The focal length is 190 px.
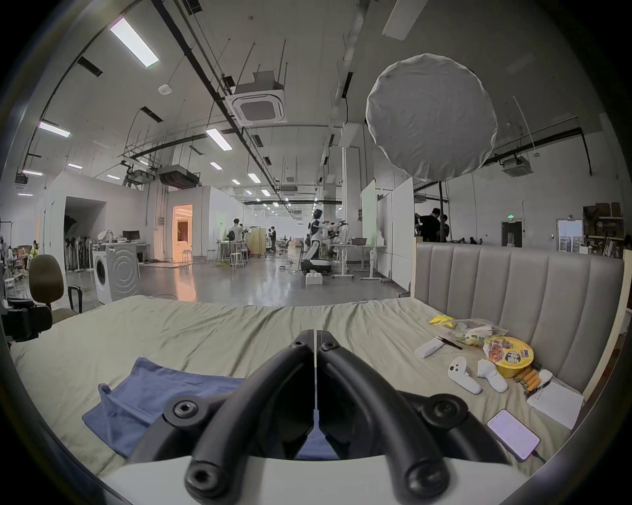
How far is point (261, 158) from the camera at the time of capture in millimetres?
6789

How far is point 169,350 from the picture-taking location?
0.450m

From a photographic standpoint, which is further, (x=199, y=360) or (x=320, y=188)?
(x=320, y=188)

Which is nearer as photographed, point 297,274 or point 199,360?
point 199,360

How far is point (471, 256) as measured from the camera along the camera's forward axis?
61.1 centimetres

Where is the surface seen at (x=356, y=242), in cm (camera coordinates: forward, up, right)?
(399.1, 21.9, 88.5)

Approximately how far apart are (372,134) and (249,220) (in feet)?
23.246

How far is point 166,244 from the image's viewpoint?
6.065 m

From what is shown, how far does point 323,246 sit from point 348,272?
916 mm

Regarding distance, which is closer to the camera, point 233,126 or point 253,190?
point 233,126

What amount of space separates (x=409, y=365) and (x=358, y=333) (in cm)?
26.1

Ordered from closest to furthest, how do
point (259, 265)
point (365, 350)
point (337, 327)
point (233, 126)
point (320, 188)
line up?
point (365, 350) → point (337, 327) → point (233, 126) → point (259, 265) → point (320, 188)

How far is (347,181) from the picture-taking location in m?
5.941

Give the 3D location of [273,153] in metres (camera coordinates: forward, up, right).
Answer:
(6.892, 4.090, -1.762)

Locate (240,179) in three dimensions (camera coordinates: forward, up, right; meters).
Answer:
(7.436, 3.272, -3.364)

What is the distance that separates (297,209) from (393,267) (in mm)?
4937

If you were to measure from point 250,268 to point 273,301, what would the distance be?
120.00 inches

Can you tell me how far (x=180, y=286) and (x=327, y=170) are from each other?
21.547 feet

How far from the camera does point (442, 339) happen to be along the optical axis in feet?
1.747

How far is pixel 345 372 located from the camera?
0.223ft

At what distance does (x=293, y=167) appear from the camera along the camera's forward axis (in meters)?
7.645

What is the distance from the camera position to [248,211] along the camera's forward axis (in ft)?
24.027

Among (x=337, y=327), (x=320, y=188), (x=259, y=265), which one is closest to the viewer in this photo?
(x=337, y=327)
